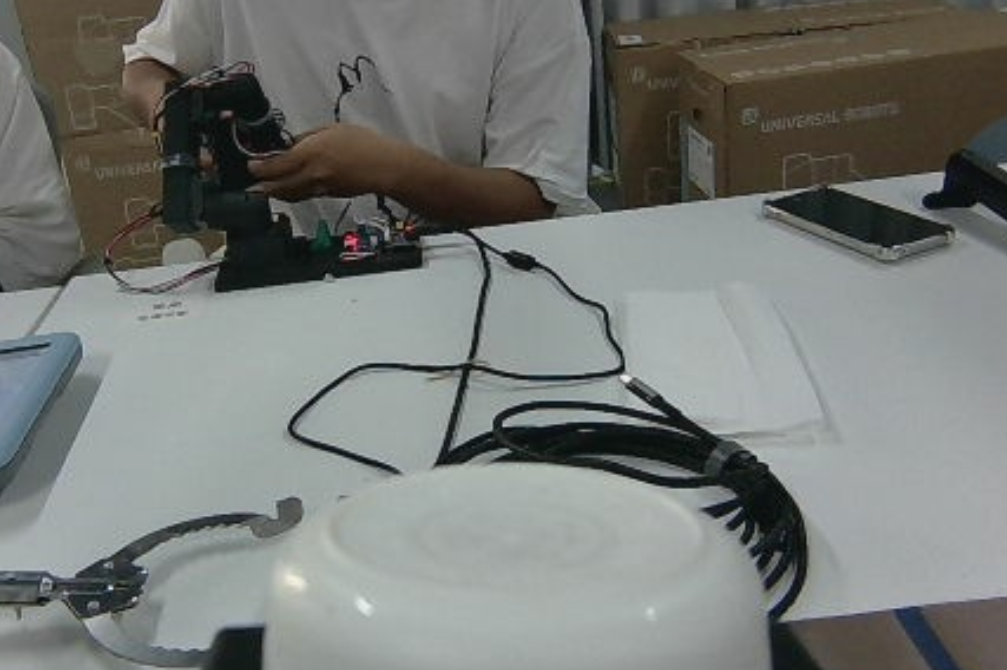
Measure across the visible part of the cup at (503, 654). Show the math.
Real size ≈ 5.9 cm
Opposite edges: (265, 654), (767, 654)
Size in the image = 767 − 265 = 502 px
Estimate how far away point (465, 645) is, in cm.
11.5
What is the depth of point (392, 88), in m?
1.312
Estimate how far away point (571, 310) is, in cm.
90.4
